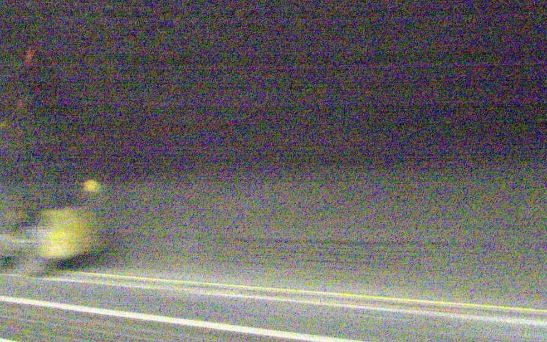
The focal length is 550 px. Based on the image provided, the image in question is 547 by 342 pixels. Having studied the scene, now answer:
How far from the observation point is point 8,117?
566 inches

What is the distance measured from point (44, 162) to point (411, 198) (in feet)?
32.0

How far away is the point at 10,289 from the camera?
390 inches

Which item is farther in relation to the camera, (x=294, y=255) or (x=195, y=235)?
(x=195, y=235)

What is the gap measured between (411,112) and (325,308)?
368cm

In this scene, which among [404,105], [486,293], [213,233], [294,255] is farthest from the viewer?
[213,233]

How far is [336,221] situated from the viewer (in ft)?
34.1

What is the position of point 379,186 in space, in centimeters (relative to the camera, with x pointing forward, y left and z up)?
(1010, -189, -28)

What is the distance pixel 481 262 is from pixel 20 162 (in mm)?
11964

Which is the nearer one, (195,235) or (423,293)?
(423,293)

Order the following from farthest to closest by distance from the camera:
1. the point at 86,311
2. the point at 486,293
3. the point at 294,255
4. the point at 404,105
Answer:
the point at 294,255 > the point at 404,105 > the point at 486,293 > the point at 86,311

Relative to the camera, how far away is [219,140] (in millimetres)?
11582

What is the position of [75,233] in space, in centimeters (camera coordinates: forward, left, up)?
(1151, 429, -129)

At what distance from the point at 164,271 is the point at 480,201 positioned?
21.2ft

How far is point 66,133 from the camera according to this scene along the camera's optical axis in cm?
1368

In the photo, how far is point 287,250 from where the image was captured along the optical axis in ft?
35.3

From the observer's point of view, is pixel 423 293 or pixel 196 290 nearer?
pixel 423 293

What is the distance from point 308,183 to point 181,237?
10.5ft

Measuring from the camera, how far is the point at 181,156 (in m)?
12.2

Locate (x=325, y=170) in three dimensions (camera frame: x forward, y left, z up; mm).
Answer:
(10582, -978, -6)

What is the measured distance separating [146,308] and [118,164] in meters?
5.71

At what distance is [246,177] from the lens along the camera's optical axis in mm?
11391

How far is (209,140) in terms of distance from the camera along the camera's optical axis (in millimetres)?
11704
